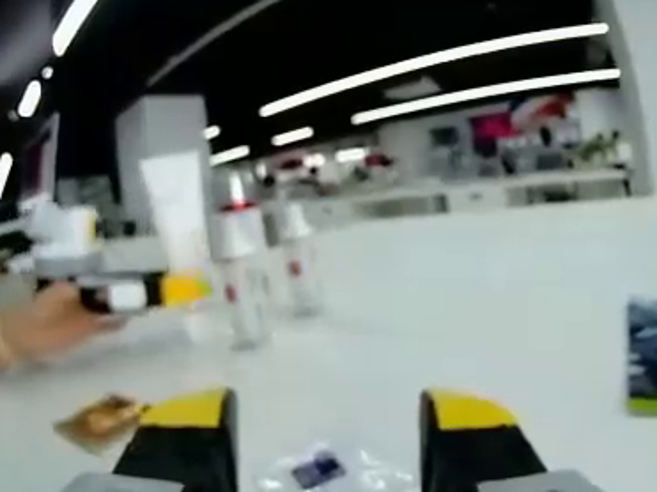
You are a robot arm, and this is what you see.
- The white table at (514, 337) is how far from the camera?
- 10.0 inches.
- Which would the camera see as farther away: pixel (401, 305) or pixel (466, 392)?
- Pixel (401, 305).
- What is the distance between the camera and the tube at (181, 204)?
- 13.9 inches.
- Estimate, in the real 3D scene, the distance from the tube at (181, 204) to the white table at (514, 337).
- 12.7 inches.
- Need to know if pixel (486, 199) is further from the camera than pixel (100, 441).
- Yes.
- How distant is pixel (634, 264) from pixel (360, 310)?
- 12.6 inches.
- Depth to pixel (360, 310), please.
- 15.2 inches.
